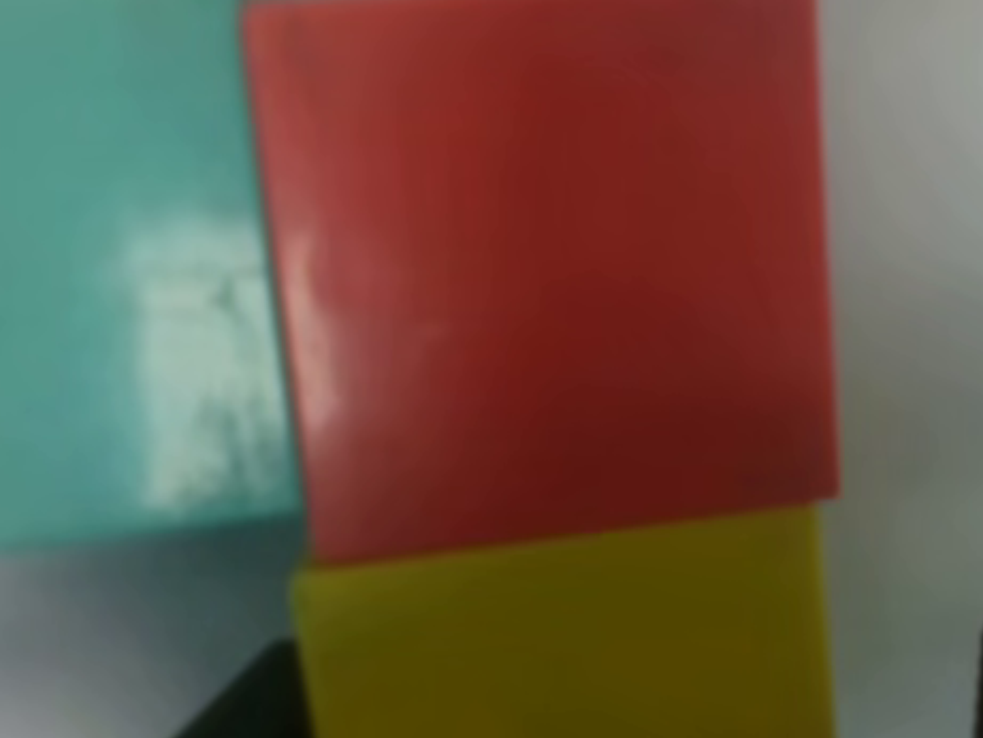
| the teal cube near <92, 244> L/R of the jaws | left |
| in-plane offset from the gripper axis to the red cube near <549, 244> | left 8 millimetres, then up 46 millimetres |
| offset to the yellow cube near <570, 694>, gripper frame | left 7 millimetres, then up 13 millimetres, then back 17 millimetres |
